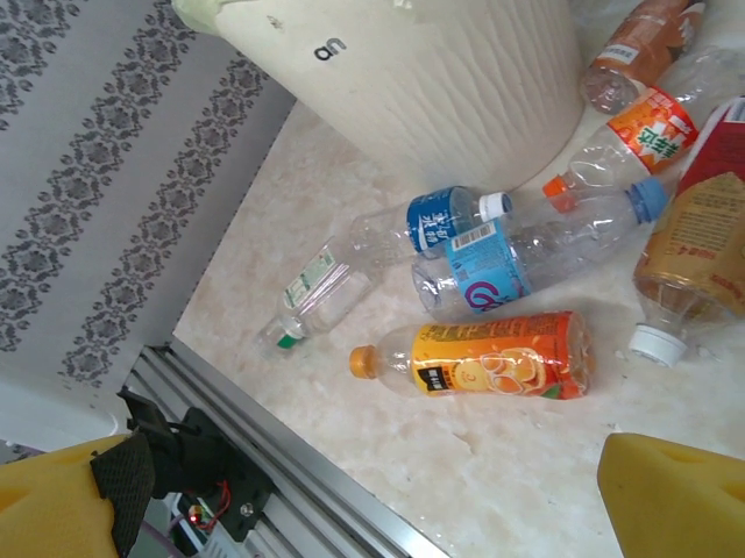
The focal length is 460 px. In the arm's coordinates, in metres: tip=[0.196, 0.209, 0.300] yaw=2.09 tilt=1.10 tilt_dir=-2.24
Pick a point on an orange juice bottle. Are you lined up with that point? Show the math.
Orange juice bottle: at (502, 353)
Where the gripper would land, going straight down: (635, 513)
Gap right in the image ~ -0.049 m
Gap up in the image ~ 0.103 m
Image right, in the arm's axes = (cos(yaw), sin(yaw)) = (cos(2.09), sin(2.09)) = (-0.496, 0.868)
Image up, in the arm's axes = (-sin(yaw), cos(yaw)) = (-0.868, -0.496)
Move = gap right * image right + gap up * image up = -0.049 * (-0.496, 0.868) + 0.103 * (-0.868, -0.496) = (-0.065, -0.094) m
Goal = tip + move = (0.196, 0.209) + (-0.065, -0.094) = (0.131, 0.115) m
Distance to move = sqrt((-0.065)**2 + (-0.094)**2) = 0.114 m
Lined up (within 0.02 m)? 0.114 >= 0.02, so no
